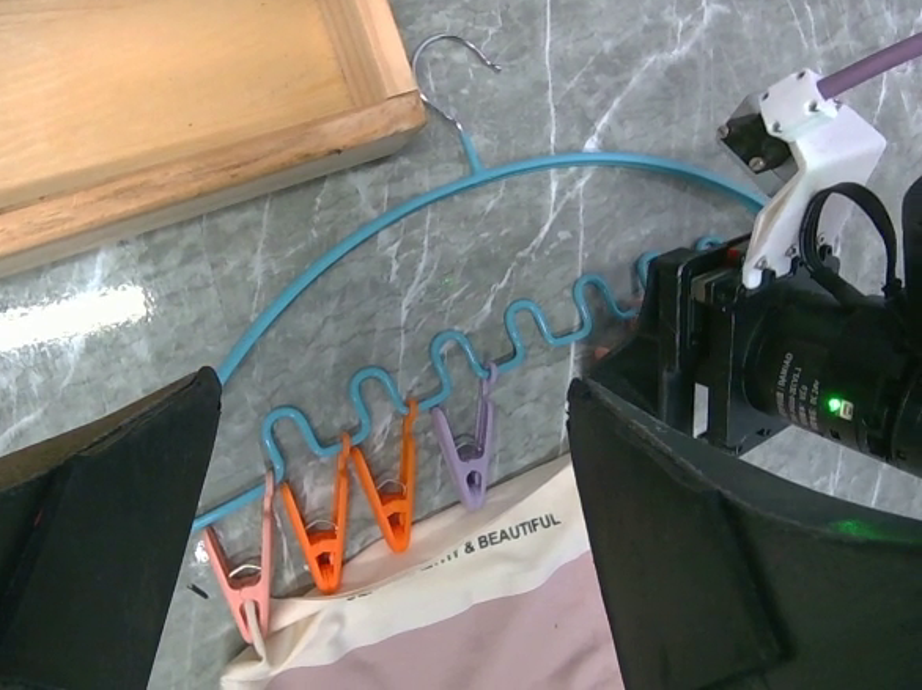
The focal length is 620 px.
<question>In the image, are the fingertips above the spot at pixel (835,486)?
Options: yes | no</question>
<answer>yes</answer>
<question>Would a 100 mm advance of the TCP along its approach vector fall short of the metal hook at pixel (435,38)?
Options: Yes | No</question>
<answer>Yes</answer>
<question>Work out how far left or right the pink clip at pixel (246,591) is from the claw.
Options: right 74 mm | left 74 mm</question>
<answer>left 74 mm</answer>
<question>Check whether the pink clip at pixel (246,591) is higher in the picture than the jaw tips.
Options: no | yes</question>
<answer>no</answer>
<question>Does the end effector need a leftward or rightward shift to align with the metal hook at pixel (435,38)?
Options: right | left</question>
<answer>right</answer>
